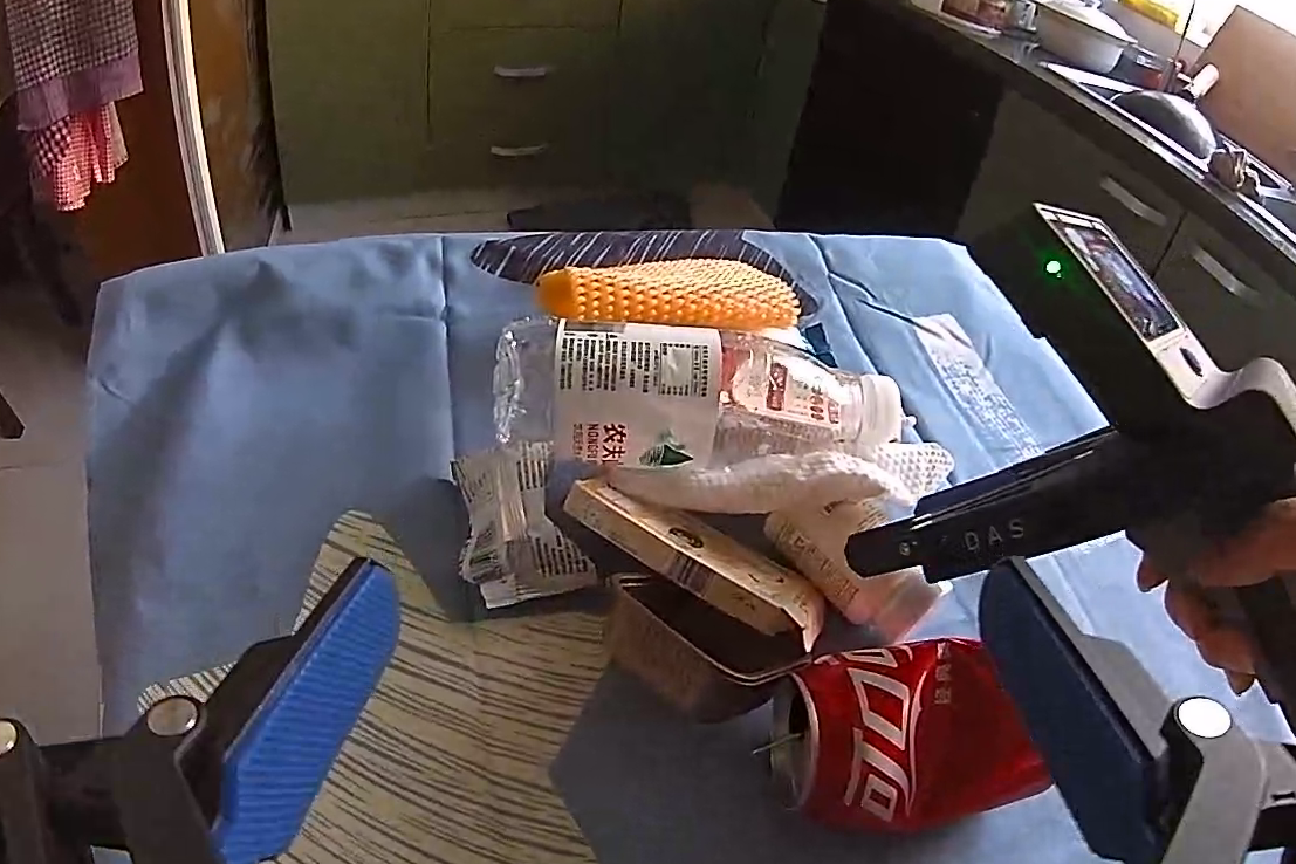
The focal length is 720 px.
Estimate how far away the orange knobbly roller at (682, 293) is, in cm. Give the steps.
Physical size: about 14.9 cm
Edge pixels: (537, 293), (794, 293)
Apparent size = 794 - 537 = 257 px
Distance = focal length * physical size / apparent size = 720 * 14.9 / 257 = 41.7 cm
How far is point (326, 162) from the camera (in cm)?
161.9
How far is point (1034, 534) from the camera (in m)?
0.19
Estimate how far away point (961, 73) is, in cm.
112.9
